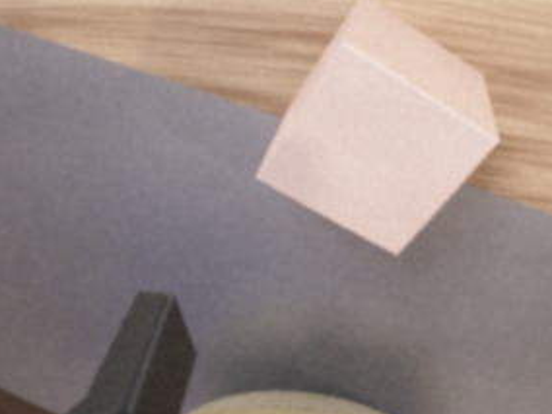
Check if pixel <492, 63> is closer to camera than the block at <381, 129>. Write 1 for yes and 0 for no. 0
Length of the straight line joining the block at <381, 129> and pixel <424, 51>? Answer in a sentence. My estimate is 1.4 inches.
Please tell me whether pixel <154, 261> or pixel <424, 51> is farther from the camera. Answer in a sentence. Pixel <154, 261> is more distant.
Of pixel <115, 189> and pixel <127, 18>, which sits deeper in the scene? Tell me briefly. Pixel <115, 189>.
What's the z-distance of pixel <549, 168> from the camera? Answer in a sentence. The camera is 7.4 inches from pixel <549, 168>.
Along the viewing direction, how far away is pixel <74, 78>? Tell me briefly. About 8.5 inches from the camera.
